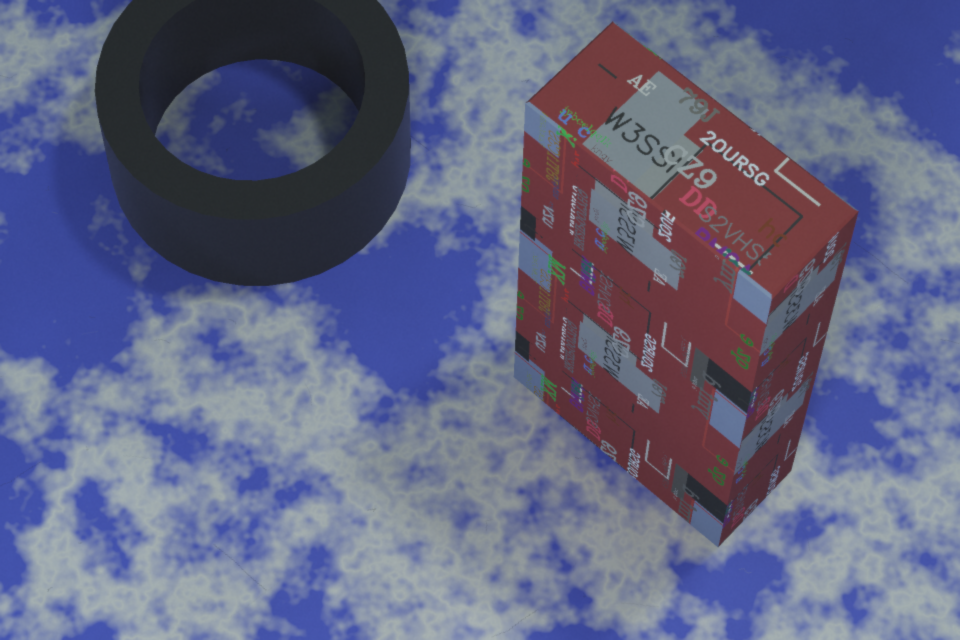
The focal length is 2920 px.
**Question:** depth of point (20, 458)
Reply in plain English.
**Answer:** Its depth is about 97.0 centimeters.

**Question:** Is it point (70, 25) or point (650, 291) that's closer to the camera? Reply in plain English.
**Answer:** Point (650, 291), I think.

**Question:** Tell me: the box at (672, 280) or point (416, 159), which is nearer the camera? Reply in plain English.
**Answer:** The box at (672, 280) is closer.

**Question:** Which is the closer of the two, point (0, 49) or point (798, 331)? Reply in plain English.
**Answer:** Point (798, 331) is nearer.

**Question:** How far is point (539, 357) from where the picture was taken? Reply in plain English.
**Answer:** Depth: 95.3 centimeters.

